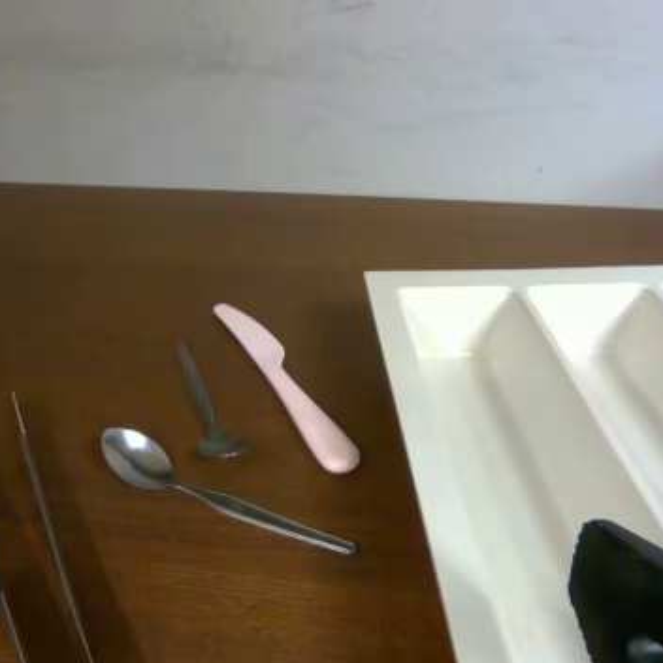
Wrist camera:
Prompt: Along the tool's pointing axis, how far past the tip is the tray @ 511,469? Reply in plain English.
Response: 19.1 centimeters.

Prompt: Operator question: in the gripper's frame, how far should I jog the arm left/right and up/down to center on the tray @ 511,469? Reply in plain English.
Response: Aligning the claw with the tray @ 511,469 in the tool frame takes 11.8 centimeters to the right and 13.2 centimeters down.

